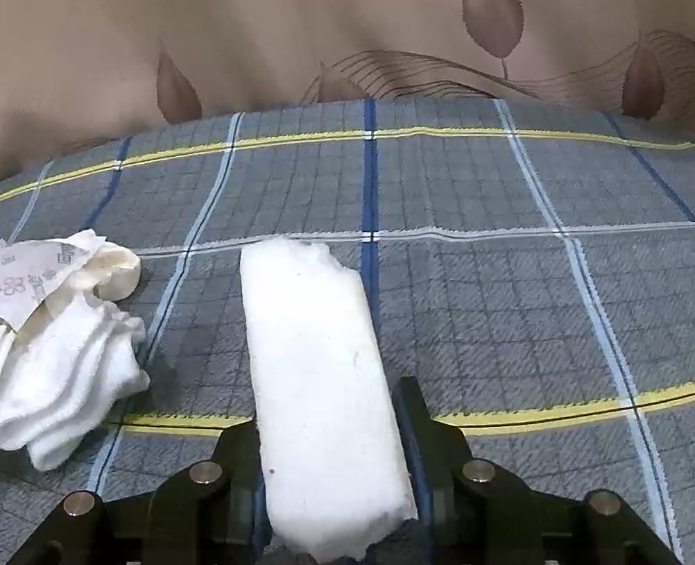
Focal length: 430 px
<question>Camera distance of the point at [519, 151] (centimeters)? Just the number.</question>
<answer>26.7</answer>
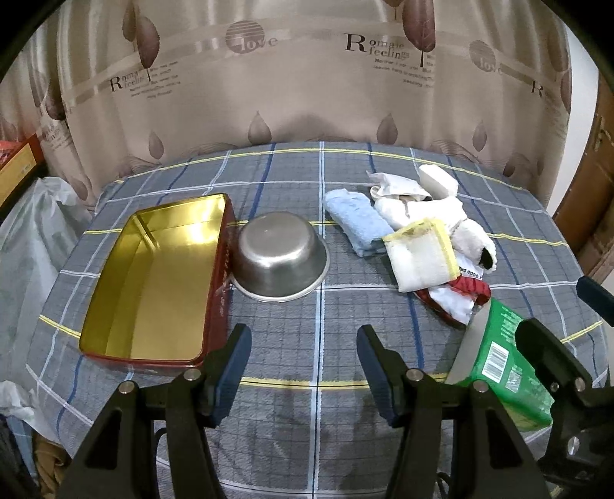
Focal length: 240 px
<question>Camera distance of the point at [126, 245] (centimeters)? Just the number.</question>
<answer>28.3</answer>
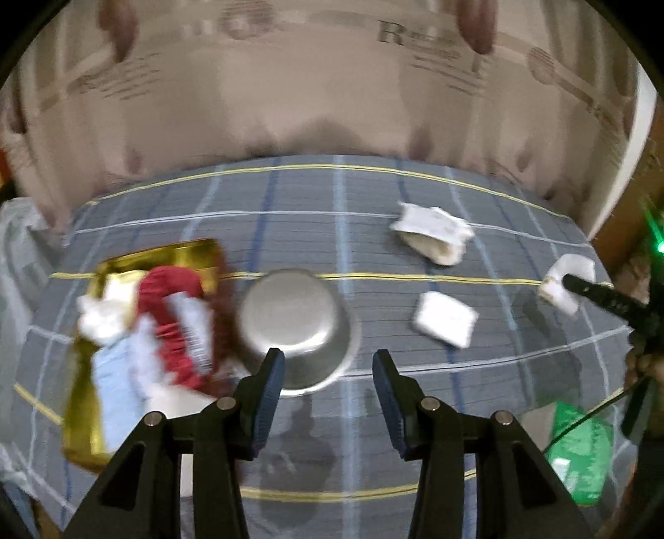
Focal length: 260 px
<question>Camera distance of the point at [320, 355] (centimeters)? Just the number.</question>
<answer>19.5</answer>
